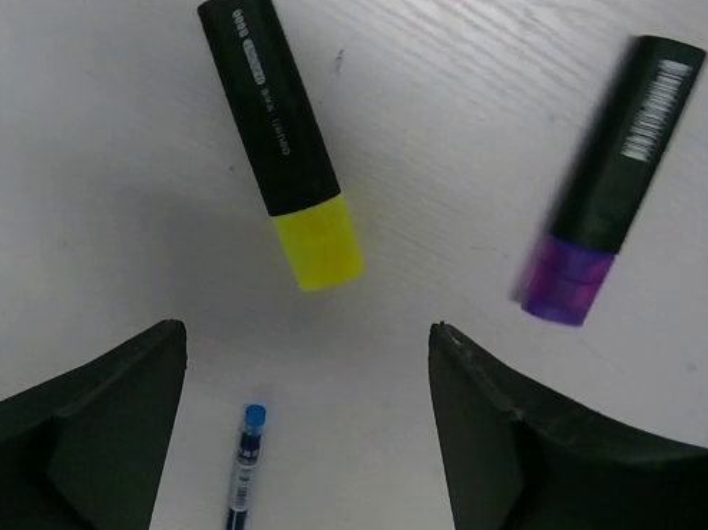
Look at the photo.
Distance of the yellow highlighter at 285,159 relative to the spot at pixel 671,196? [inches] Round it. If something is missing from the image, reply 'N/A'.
6
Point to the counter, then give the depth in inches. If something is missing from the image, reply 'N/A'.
50,95, 8in
